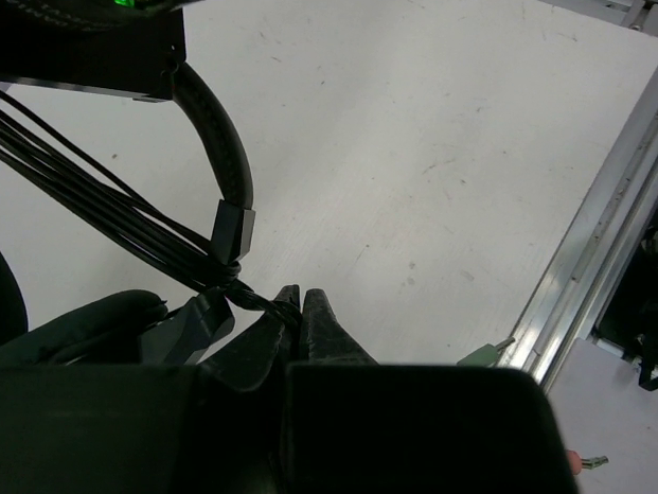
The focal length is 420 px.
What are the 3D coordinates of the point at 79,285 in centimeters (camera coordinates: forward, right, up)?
(46.5, -28.4, -4.4)

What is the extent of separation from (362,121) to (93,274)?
1.146 ft

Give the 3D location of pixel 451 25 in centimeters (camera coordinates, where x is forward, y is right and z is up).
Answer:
(47.2, 13.9, 24.9)

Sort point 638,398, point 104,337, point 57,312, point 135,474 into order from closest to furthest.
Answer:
point 135,474 → point 104,337 → point 638,398 → point 57,312

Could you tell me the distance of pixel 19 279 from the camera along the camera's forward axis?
0.480 meters

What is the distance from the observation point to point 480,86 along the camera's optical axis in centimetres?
44.7

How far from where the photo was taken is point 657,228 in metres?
0.372

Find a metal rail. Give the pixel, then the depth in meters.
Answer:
[592, 248], 0.397 meters

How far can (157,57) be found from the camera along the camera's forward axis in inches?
4.86

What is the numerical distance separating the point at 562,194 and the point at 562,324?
124 mm

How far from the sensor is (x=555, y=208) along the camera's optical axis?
0.401 meters

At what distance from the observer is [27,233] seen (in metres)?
0.495

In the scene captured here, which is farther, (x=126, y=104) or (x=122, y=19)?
(x=126, y=104)

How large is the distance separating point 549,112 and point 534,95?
24 millimetres

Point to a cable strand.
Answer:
(248, 293)

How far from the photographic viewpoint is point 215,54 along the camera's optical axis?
1.697ft

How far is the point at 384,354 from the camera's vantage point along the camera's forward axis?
0.393 meters

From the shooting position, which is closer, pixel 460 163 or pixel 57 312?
pixel 460 163

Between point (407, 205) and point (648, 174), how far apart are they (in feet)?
0.757
